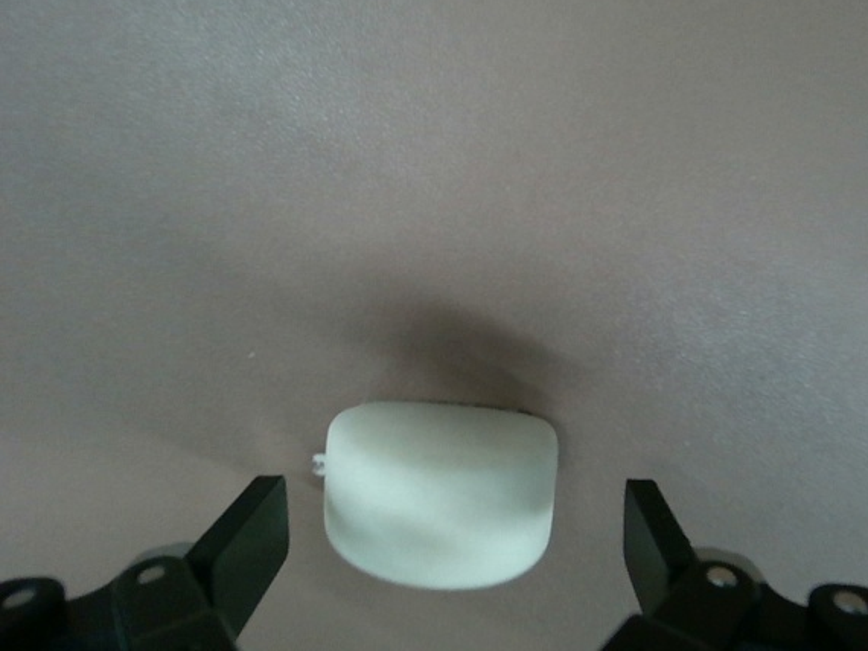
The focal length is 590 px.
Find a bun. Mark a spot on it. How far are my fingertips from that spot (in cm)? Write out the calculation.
Where the fingertips would meet: pixel (455, 515), depth ≈ 16.4 cm
Bun: pixel (440, 494), depth ≈ 14.5 cm
Ahead = object depth - fingertip depth = 14.5 - 16.4 = -1.9 cm
Right of the fingertips ≈ -0.2 cm
Down from the fingertips ≈ -1.2 cm
Distance = √(ahead² + right² + down²) = √((-1.9)² + (-0.2)² + (-1.2)²) = 2.3 cm
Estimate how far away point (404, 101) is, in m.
0.16
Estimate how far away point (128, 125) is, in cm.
15.4
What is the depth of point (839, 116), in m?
0.16
